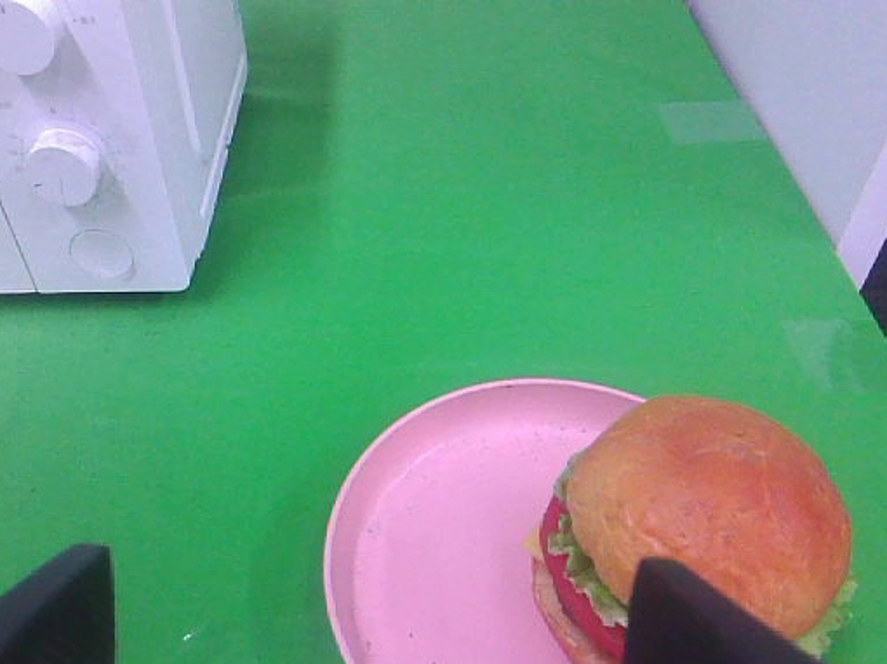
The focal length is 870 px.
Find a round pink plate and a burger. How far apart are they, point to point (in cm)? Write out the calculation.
Round pink plate: at (432, 591), depth: about 39.4 cm
Burger: at (700, 520), depth: about 31.4 cm
Gap across the image: about 10.2 cm
Depth gap = 39.4 - 31.4 = 8.0 cm
Straight-line distance = sqrt(gap across the image^2 + depth gap^2) = sqrt(10.2^2 + 8.0^2) = 13.0 cm
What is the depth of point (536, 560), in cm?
37.6
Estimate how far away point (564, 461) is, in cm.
44.0
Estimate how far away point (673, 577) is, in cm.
11.0
